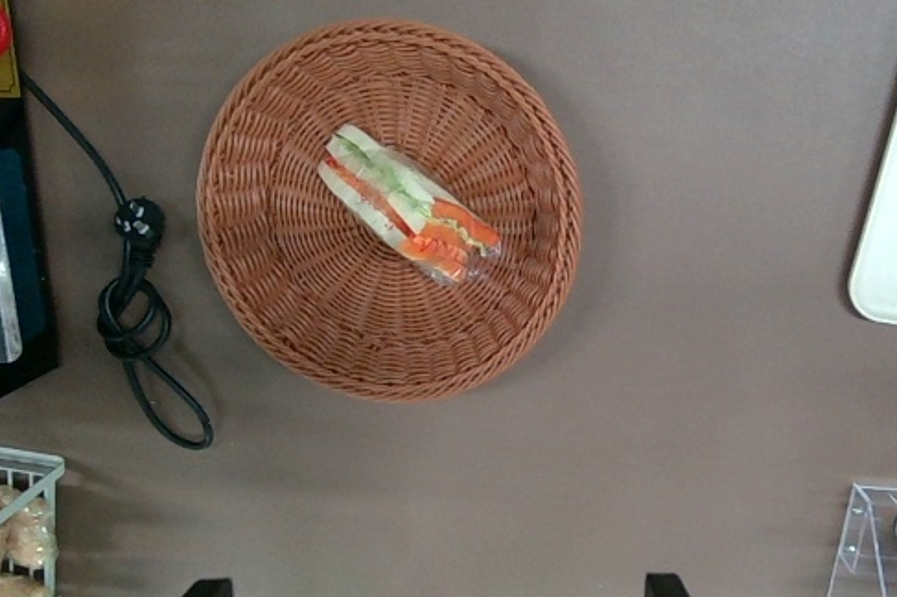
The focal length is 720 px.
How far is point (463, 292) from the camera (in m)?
0.602
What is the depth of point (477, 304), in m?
0.603
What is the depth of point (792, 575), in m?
0.692
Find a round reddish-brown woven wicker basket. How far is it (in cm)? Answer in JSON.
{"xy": [325, 297], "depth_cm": 60.3}
